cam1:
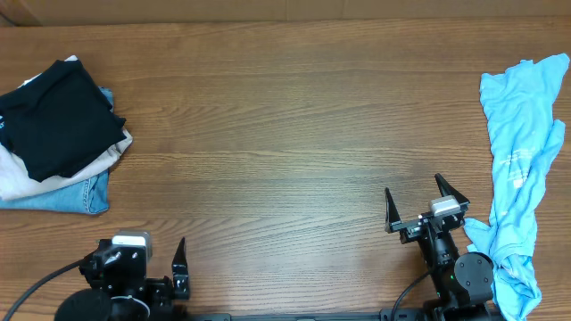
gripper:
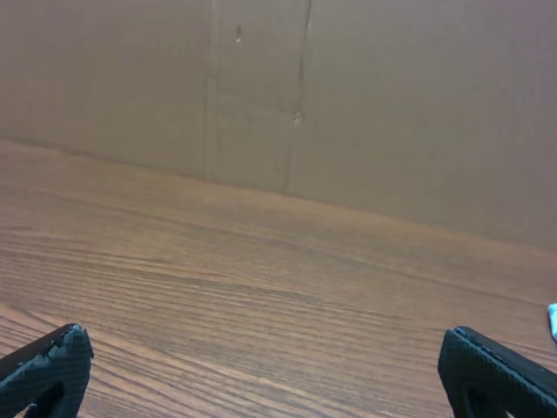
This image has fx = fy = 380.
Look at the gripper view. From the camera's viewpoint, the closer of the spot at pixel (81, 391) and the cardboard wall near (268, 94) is the spot at pixel (81, 391).
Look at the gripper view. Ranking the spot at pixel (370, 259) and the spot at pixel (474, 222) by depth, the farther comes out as the spot at pixel (474, 222).
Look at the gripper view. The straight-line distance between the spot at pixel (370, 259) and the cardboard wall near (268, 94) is 11.5 inches.
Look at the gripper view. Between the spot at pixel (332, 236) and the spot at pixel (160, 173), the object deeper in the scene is the spot at pixel (160, 173).
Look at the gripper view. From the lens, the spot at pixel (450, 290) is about 17.7 inches away.
